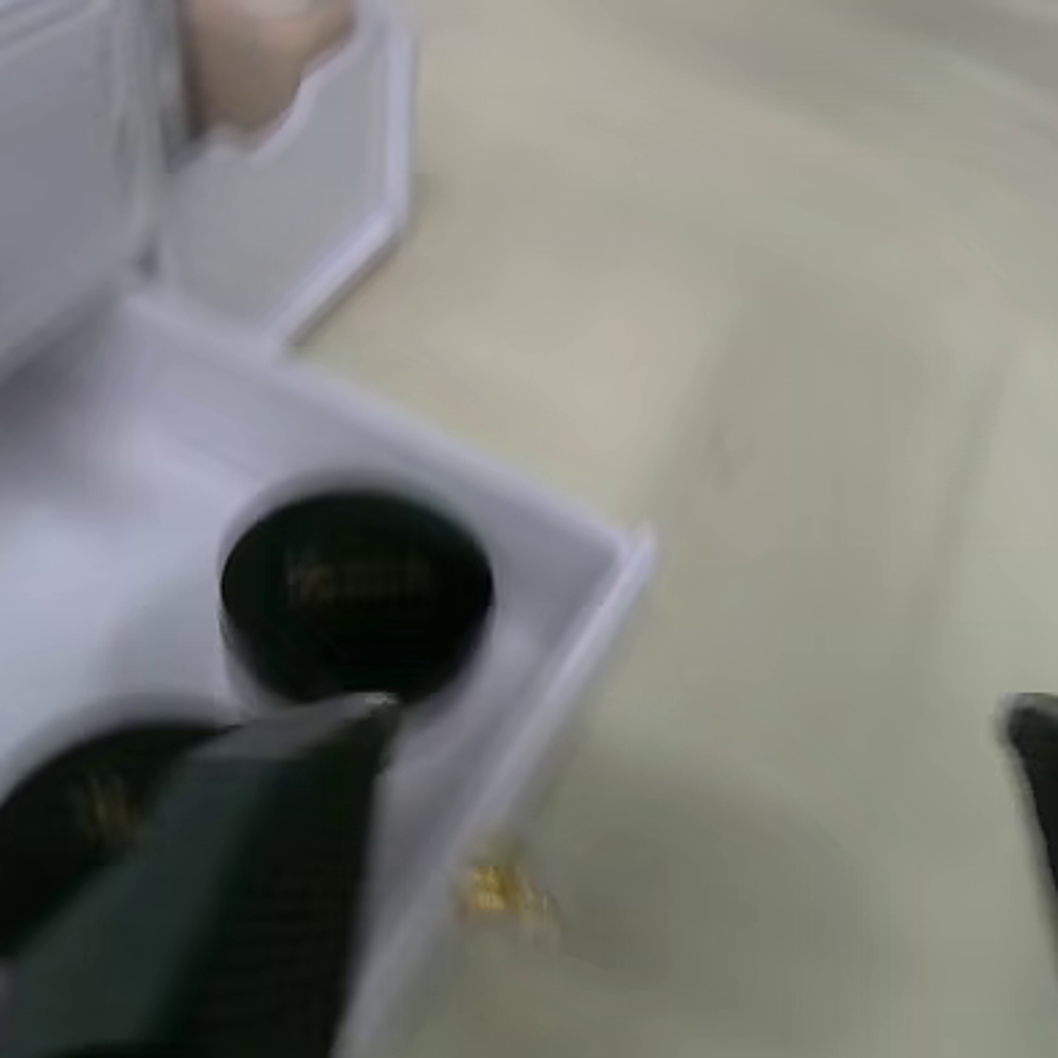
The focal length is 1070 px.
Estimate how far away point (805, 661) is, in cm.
26.0
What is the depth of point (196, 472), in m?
0.25
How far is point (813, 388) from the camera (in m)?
0.33
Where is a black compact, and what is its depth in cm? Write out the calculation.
Pixel: (361, 593)
Edge pixels: (223, 596), (493, 596)
Span in pixels = 493 − 223 = 270 px
Physical span ≈ 4.8 cm
Distance = focal length × physical span ÷ span in pixels = 1070 × 4.8 ÷ 270 = 19.0 cm
